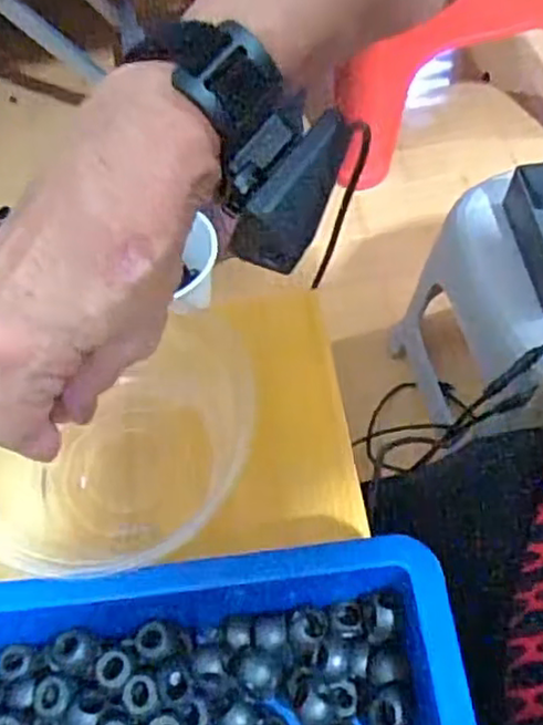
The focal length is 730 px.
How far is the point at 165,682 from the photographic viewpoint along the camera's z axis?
0.989 feet

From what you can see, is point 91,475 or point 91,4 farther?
point 91,4

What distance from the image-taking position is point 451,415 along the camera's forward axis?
940 mm

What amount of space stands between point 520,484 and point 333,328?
0.584 metres

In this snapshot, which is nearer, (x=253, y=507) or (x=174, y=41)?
(x=253, y=507)

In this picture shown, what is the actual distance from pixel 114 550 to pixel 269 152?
0.654 feet

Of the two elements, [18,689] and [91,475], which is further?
[91,475]

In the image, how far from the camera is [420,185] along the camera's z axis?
1.176 m

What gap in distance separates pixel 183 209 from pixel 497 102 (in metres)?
1.087

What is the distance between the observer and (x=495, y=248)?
0.713 meters

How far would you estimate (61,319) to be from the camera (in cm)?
25.7

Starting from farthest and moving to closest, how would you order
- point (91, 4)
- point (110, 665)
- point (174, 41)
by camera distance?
point (174, 41)
point (91, 4)
point (110, 665)

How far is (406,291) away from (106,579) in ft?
2.604

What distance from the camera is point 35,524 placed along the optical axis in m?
0.364

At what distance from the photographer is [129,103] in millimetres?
267

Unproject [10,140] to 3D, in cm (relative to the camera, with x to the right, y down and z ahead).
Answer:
(-48.1, -41.0, 132.8)

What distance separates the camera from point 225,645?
311mm

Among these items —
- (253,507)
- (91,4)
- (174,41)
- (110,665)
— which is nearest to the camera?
(110,665)

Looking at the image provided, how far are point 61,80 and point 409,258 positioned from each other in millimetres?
744

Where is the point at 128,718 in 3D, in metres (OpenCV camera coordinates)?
(-0.056, 0.140, 0.294)

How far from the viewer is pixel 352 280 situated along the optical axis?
1005 millimetres

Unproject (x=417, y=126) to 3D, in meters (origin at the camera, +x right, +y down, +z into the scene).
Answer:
(0.236, -0.382, 1.174)

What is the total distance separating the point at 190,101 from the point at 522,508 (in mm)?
278
